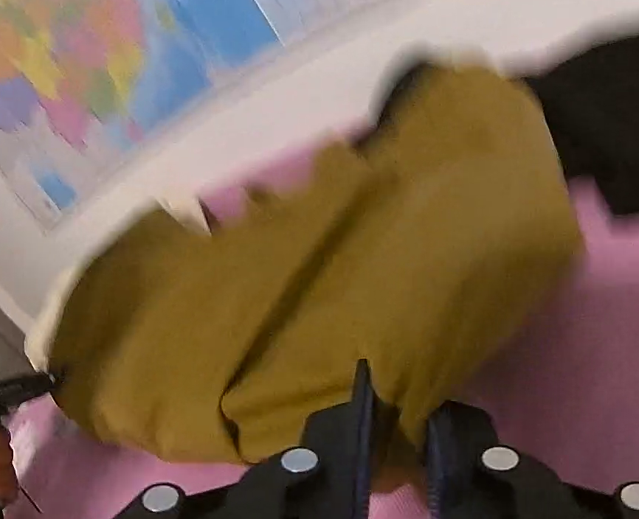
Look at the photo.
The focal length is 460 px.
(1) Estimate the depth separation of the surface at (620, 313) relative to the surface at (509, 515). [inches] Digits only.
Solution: 4.6
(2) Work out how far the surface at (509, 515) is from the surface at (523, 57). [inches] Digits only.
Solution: 15.9
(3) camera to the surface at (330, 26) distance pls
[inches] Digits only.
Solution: 16.0
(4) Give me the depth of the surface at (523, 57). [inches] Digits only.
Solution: 14.1
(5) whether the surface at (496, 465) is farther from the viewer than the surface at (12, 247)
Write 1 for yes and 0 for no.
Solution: 0
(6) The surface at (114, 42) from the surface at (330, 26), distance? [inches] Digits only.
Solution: 11.7
